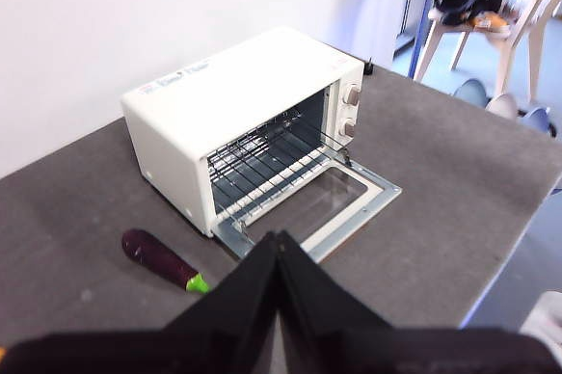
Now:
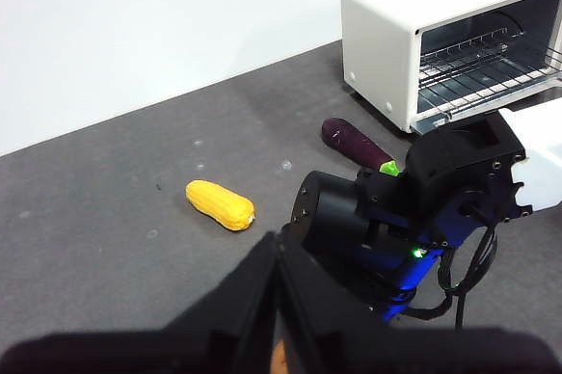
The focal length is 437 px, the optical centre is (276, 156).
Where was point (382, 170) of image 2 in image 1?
[189, 287]
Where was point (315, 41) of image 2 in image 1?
[107, 117]
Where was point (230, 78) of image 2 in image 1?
[7, 176]
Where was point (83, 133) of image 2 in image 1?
out of view
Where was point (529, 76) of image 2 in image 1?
[310, 157]
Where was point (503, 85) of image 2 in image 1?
[290, 169]
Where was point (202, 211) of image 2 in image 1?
out of view
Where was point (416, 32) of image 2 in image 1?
[201, 159]
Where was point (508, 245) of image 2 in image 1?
hidden
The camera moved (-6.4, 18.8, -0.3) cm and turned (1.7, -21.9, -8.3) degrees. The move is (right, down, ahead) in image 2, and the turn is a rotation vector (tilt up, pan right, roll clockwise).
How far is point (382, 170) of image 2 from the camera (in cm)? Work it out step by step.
In image 1: (189, 287)
Lens distortion: small
Without the rotation = (189, 287) rotated by (-1.7, 21.9, 8.3) degrees = (338, 298)
Shift in y = 298 - 170 = 128 px
Pixels from centre = 298 - 156 = 142 px
Depth = (focal length × move down - pixels from centre × move ahead) / shift = (437 × 18.8 - 142 × (-0.3)) / 128 = (8215.6 - (-42.6)) / 128 = 8258.2 / 128 = 64.5 cm
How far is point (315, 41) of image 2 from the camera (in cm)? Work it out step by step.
In image 1: (107, 117)
Lens distortion: small
Without the rotation = (107, 117) rotated by (-1.7, 21.9, 8.3) degrees = (287, 122)
Shift in y = 122 - 41 = 81 px
Pixels from centre = 122 - 156 = -34 px
Depth = (focal length × move down - pixels from centre × move ahead) / shift = (437 × 18.8 - (-34) × (-0.3)) / 81 = (8215.6 - 10.2) / 81 = 8205.4 / 81 = 101.3 cm
